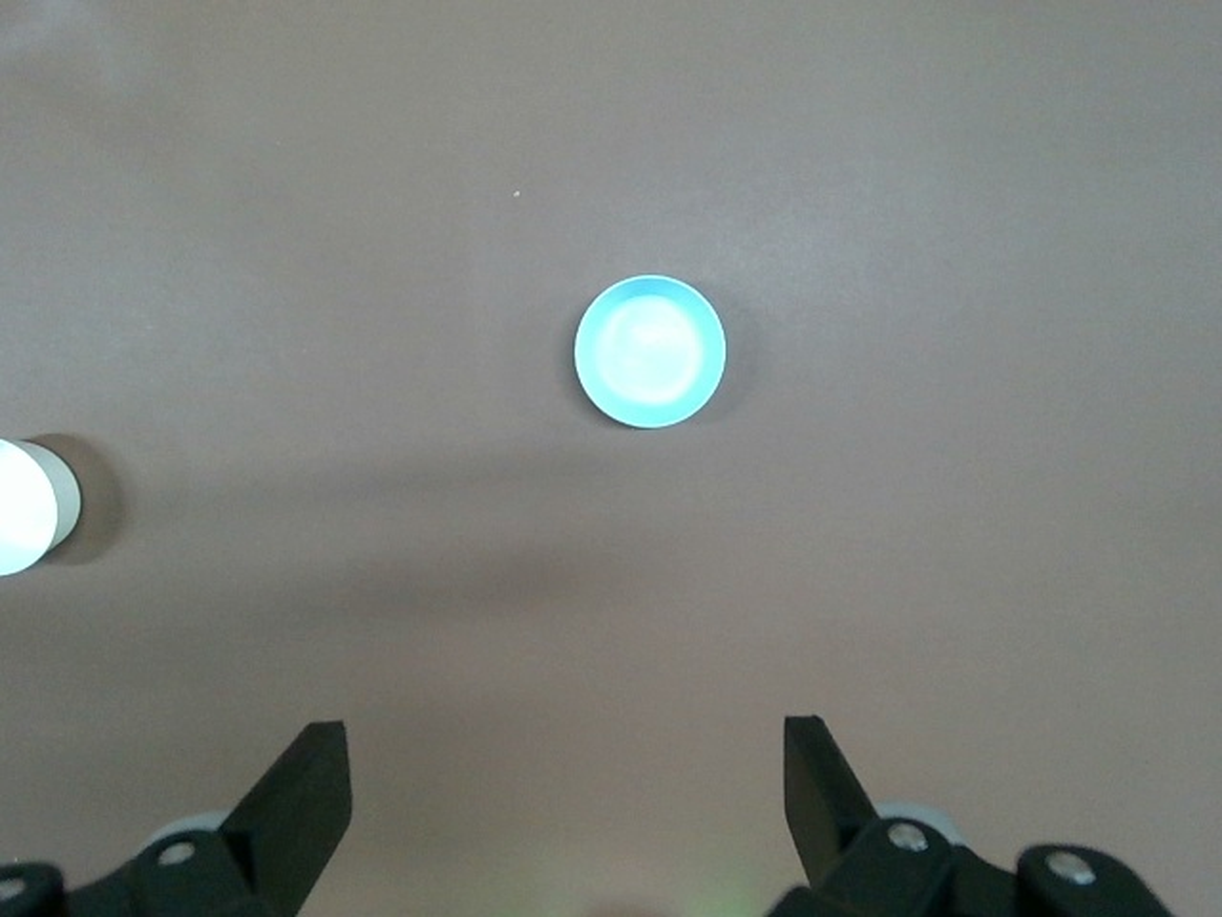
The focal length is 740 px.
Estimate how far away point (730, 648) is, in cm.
67.5
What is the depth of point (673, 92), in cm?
60.3
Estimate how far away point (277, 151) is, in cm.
61.7
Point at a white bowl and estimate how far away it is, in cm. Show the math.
Position in the image: (29, 507)
Opposite edges: (41, 447), (41, 558)
Span in pixels = 558 − 447 = 111 px
True span ≈ 9.3 cm
Distance from the camera = focal length × true span ÷ span in pixels = 740 × 9.3 ÷ 111 = 62.0 cm
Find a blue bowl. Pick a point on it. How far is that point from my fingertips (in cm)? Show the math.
Where the fingertips would meet: at (567, 730), depth ≈ 16.4 cm
Blue bowl: at (650, 352), depth ≈ 62.8 cm
Forward = object depth − fingertip depth = 62.8 − 16.4 = 46.4 cm
Right of the fingertips ≈ 4.0 cm
Down from the fingertips ≈ -15.2 cm
Total distance = √(forward² + right² + down²) = √(46.4² + 4.0² + (-15.2)²) = 49.0 cm
